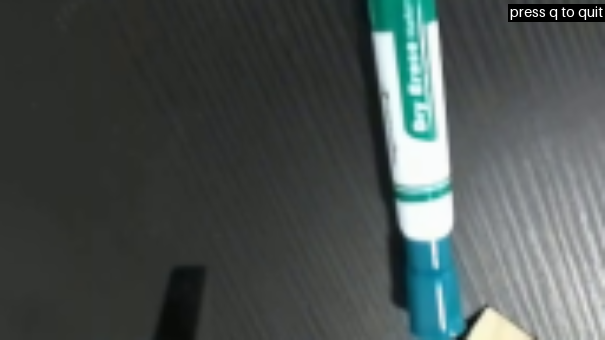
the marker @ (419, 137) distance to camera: 23.6 cm
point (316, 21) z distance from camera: 24.0 cm
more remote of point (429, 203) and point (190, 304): point (429, 203)
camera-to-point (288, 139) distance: 25.0 cm
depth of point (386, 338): 27.3 cm
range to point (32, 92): 24.4 cm
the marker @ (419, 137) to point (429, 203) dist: 2.2 cm
